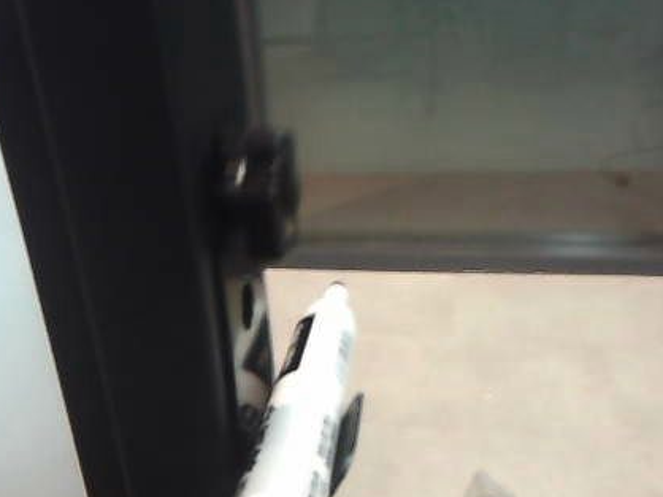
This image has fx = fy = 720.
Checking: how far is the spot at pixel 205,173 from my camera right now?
10.9 cm

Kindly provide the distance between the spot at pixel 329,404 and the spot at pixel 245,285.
3.1 cm

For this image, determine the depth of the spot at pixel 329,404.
13.9 cm

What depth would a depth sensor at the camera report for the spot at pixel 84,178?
10.4 cm

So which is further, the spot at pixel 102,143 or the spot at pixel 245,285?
the spot at pixel 245,285

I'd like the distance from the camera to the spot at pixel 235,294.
12.1 cm

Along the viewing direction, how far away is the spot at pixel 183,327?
11.3 cm

